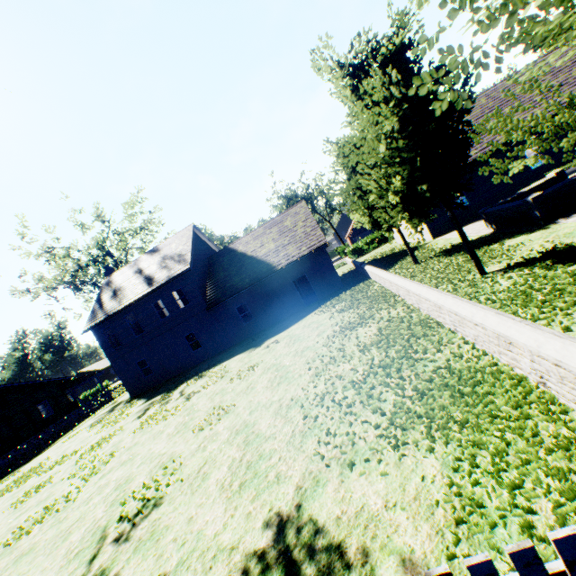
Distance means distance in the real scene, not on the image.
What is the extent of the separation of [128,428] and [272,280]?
41.1ft

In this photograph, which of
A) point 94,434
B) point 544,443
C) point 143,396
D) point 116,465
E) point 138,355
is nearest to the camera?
point 544,443

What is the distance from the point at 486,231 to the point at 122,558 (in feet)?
55.2

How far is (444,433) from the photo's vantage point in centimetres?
382

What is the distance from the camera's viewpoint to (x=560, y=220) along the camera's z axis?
9570 mm

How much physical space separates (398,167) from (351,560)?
853 centimetres

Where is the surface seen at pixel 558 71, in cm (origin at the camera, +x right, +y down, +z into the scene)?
(1871, -1497, 1992)

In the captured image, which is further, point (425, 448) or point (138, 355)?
point (138, 355)

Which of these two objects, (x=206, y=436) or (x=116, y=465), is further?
(x=116, y=465)

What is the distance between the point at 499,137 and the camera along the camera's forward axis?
18688 mm

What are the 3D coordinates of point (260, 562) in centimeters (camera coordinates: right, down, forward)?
(-33, 332, 349)

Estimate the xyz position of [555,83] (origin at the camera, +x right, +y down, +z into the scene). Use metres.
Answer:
(17.95, -13.73, 19.31)

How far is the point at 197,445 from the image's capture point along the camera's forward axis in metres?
7.79

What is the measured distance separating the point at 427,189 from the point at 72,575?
11.1m

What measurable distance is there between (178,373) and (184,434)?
1580 cm

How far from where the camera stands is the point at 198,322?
22922 millimetres

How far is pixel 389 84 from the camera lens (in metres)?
7.52

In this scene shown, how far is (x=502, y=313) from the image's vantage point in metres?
4.31

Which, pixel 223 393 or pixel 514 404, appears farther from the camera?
pixel 223 393

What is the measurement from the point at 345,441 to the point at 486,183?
68.4 ft

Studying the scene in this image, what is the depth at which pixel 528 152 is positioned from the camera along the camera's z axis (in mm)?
27031

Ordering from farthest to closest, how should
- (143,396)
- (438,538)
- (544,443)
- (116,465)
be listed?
1. (143,396)
2. (116,465)
3. (544,443)
4. (438,538)

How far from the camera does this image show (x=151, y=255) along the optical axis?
27234 millimetres
